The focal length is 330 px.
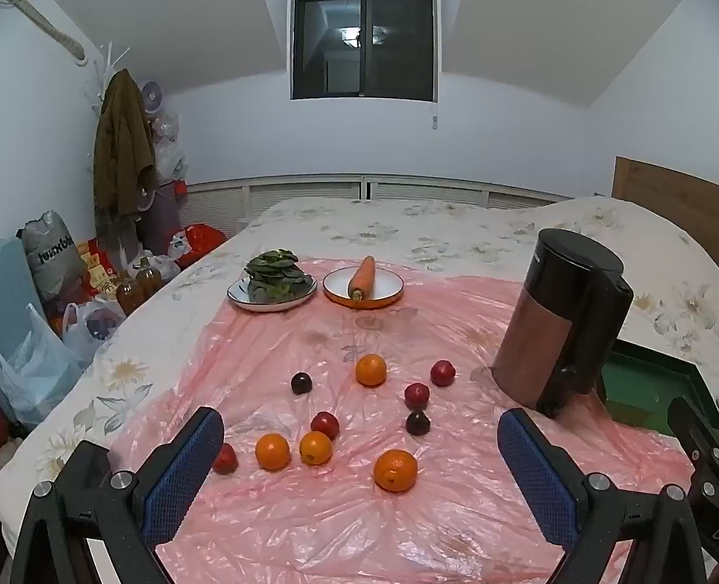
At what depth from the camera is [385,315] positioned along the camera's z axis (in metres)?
0.61

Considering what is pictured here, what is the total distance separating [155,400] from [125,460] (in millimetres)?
121

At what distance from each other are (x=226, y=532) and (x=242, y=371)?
0.797ft

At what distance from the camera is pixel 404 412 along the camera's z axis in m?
0.39

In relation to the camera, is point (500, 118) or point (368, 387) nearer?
point (368, 387)

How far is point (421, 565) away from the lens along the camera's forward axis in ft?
0.65

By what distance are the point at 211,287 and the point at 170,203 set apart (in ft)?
5.35

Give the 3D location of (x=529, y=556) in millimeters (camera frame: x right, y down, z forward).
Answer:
(155, 233, 190)

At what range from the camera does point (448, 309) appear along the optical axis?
628mm

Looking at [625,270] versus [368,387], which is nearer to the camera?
[368,387]

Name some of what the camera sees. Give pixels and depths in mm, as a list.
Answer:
- pink plastic sheet [356,542]: 223 mm
- carrot [362,286]: 633 mm

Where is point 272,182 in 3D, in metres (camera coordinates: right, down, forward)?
(-0.581, -0.738, 2.052)

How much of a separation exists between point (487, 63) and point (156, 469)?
7.730ft

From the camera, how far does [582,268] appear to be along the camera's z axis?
309 millimetres

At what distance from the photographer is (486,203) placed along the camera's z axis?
6.760ft

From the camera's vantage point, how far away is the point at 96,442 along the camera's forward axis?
292mm

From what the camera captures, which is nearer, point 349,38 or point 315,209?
point 315,209

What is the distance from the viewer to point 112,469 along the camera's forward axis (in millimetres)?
245
